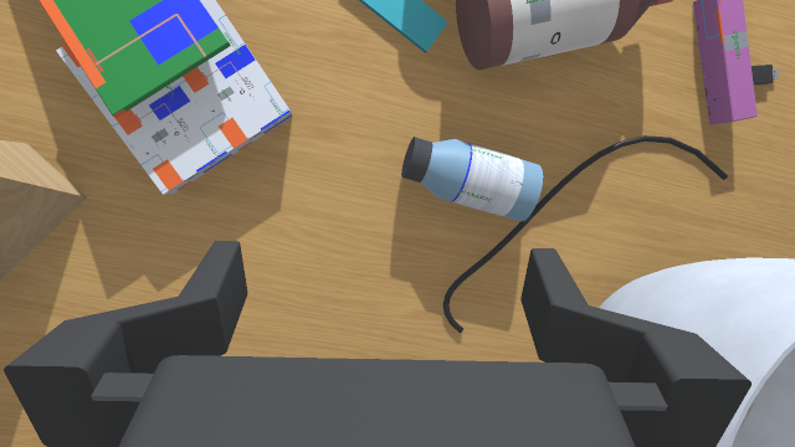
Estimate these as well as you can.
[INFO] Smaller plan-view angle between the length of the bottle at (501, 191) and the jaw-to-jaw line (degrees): 14°
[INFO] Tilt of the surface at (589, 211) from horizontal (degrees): 0°
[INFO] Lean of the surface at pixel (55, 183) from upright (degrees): 0°
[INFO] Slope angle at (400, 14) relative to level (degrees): 0°
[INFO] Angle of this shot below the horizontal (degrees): 80°
